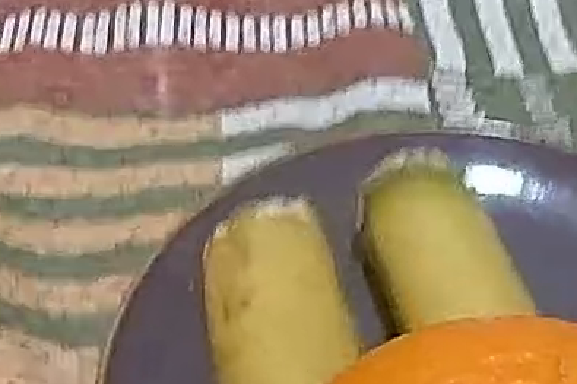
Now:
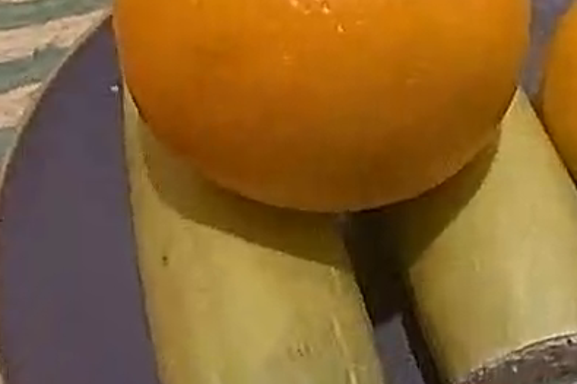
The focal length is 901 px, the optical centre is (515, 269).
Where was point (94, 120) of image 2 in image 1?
[179, 312]
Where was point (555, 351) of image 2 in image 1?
out of view
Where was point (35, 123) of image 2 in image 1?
[130, 313]
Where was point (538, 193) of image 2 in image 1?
out of view
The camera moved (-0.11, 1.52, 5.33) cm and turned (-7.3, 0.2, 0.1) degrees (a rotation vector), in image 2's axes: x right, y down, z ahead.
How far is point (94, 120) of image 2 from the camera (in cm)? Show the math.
Match in image 1: (179, 312)
Lens distortion: too large to triangulate
Depth by eye ≈ 17.3 cm
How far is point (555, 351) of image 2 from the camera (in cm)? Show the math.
Match in image 1: out of view, so can't triangulate
Depth by eye ≈ 14.9 cm
